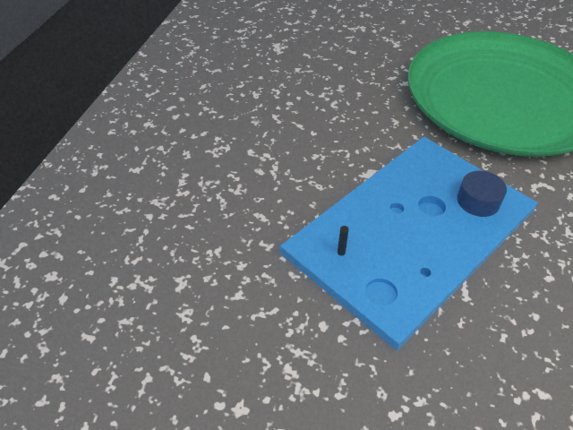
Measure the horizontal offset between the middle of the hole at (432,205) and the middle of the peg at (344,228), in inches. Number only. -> 3
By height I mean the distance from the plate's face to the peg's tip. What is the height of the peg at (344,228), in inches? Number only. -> 1
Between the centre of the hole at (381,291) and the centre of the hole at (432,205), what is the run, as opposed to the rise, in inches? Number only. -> 4
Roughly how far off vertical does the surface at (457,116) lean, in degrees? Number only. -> 90
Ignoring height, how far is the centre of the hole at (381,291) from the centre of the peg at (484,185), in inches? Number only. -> 5
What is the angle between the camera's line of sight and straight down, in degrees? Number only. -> 41
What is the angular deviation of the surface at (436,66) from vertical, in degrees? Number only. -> 69
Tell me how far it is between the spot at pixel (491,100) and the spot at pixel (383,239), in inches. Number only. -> 9
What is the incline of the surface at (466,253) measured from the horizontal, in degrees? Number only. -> 0
